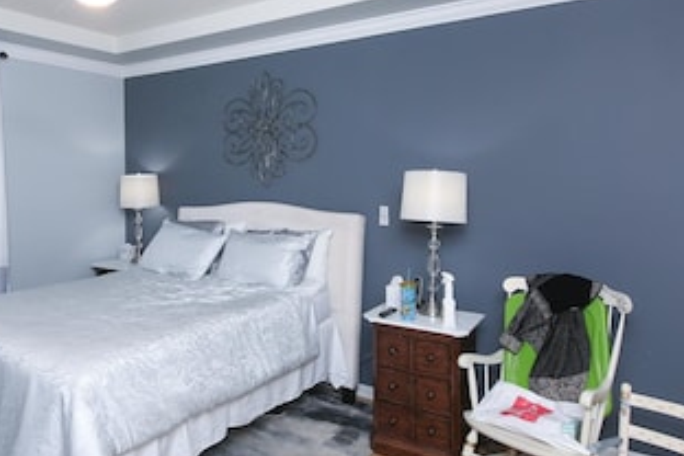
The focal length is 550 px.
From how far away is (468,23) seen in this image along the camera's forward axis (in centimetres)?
333

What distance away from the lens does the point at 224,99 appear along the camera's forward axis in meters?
4.23

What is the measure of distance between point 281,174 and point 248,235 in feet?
1.87

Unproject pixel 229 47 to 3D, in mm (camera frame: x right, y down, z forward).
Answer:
(-903, -1423, 4138)

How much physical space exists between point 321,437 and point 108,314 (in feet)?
4.53

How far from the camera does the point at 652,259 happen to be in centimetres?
301

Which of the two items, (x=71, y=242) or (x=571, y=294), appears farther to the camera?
(x=71, y=242)

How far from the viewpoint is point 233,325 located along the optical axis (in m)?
2.82

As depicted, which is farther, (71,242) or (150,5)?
(71,242)

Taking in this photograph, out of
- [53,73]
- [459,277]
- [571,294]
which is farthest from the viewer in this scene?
[53,73]

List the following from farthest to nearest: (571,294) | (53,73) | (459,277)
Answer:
(53,73), (459,277), (571,294)

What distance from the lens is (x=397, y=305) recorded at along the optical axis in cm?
325

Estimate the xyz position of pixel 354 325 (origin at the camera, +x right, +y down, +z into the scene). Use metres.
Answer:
(0.04, 0.62, 3.69)

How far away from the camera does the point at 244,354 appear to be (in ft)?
9.35

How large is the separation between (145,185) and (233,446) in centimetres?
231

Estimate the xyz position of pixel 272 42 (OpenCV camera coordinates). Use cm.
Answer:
(-53, -138, 397)

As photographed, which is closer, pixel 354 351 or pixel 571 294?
pixel 571 294

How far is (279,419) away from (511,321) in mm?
1458

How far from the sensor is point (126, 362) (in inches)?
86.5

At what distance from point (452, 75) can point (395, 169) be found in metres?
0.66

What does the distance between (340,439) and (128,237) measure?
9.23ft

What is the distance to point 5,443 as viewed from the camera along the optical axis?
2099mm

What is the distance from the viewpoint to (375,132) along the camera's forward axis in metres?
3.66
